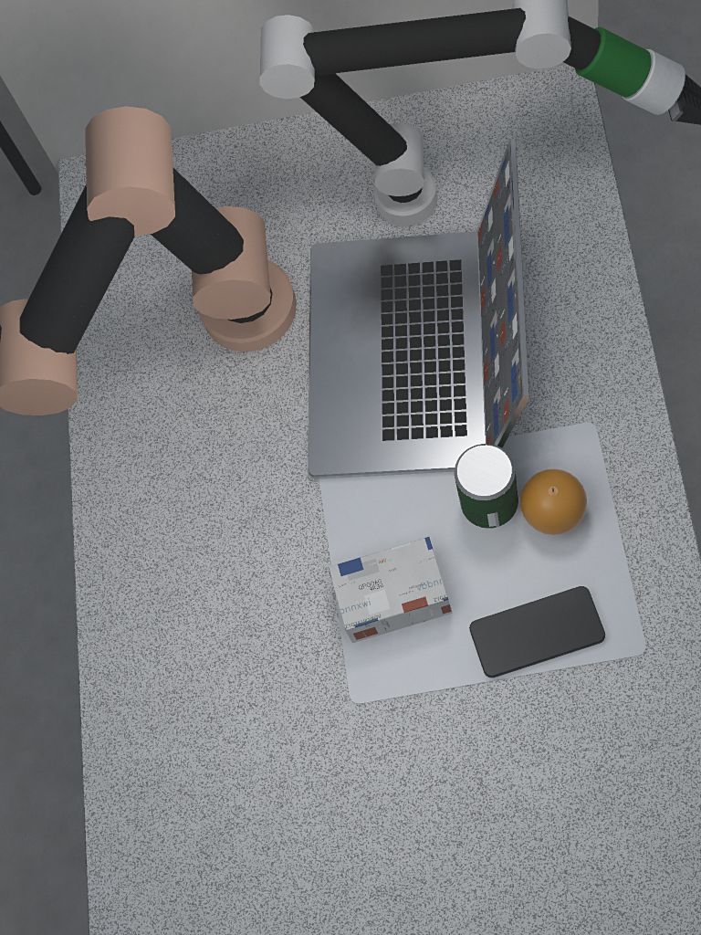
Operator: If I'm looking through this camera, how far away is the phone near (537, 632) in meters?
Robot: 1.75
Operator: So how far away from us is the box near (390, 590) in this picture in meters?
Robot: 1.74
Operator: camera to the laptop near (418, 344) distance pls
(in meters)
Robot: 1.91
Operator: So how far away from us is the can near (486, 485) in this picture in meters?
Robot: 1.72
